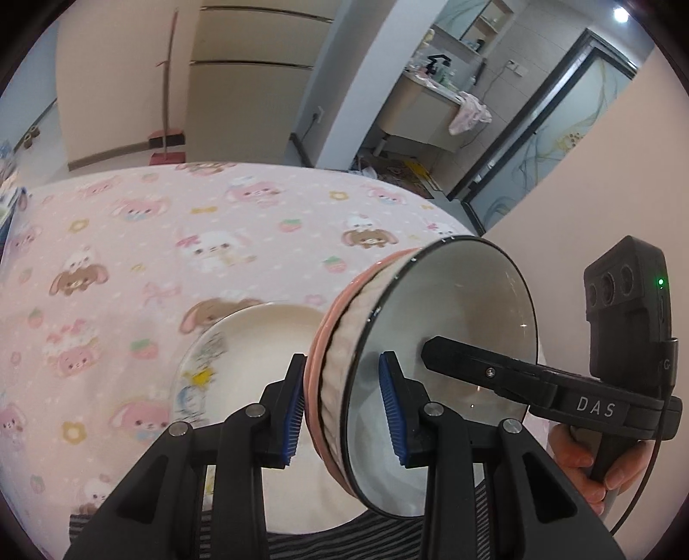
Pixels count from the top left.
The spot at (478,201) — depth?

roughly 200.3 centimeters

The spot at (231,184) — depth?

roughly 34.3 centimeters

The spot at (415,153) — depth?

roughly 219.3 centimeters

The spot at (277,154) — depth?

roughly 119.6 centimeters

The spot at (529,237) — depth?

roughly 55.5 centimeters

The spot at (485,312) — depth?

roughly 13.2 centimeters

